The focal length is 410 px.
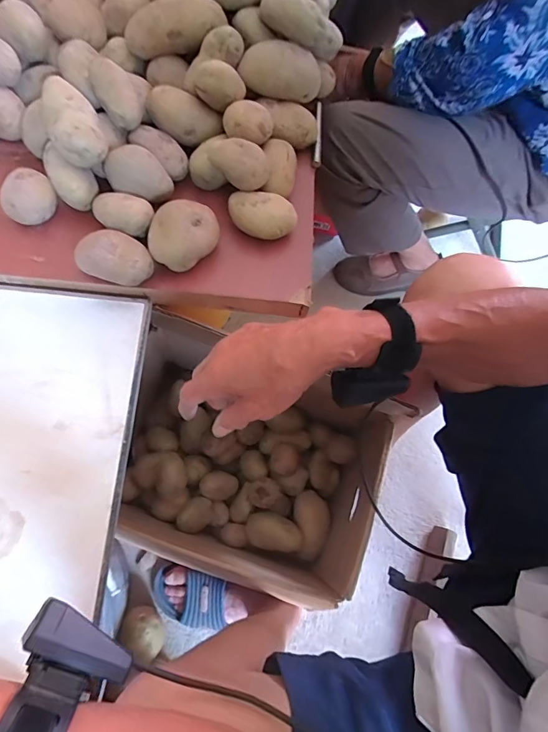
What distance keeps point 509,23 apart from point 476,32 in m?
0.037

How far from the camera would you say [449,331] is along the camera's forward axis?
34.0cm

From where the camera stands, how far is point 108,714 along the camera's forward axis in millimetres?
257

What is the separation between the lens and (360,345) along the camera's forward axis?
325 mm

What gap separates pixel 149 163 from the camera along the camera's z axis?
453mm

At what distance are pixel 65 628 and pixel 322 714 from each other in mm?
219

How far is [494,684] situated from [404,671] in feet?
0.310

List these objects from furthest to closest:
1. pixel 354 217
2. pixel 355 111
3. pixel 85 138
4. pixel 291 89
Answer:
pixel 354 217
pixel 355 111
pixel 291 89
pixel 85 138

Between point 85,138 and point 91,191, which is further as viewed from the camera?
point 91,191

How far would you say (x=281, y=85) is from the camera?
0.502m

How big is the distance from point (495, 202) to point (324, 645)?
830mm

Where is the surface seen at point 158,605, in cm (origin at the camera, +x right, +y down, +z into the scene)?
(-20.3, 42.0, 73.0)

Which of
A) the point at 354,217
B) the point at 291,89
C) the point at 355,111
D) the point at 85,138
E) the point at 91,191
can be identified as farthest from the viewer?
the point at 354,217

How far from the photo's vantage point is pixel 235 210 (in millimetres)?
475

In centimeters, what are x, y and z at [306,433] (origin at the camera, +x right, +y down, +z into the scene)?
(5.9, 12.5, 76.5)

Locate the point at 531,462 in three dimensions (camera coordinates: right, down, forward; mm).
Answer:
(254, 96, 410)

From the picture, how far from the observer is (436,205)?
712 millimetres

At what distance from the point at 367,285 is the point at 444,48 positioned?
459 millimetres

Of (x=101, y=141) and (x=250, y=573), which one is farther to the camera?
(x=250, y=573)

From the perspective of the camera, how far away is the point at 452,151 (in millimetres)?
634

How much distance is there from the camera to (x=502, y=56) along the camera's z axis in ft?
1.697

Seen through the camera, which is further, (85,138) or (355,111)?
(355,111)

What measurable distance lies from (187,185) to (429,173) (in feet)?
1.270
